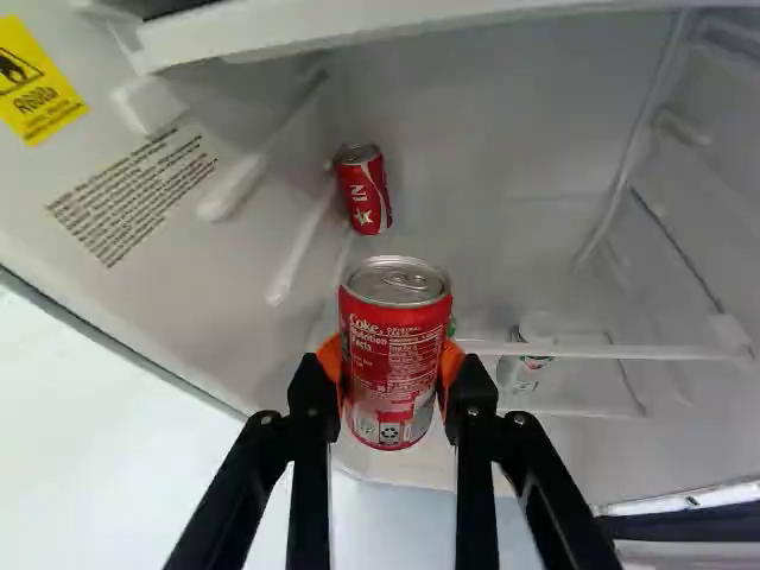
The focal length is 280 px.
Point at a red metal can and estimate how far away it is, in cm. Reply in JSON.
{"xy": [394, 297], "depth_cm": 13.6}
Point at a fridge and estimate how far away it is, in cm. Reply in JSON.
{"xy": [568, 143], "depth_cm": 36.4}
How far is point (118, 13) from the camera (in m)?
0.103
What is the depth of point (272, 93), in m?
0.223
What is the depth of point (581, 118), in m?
0.342
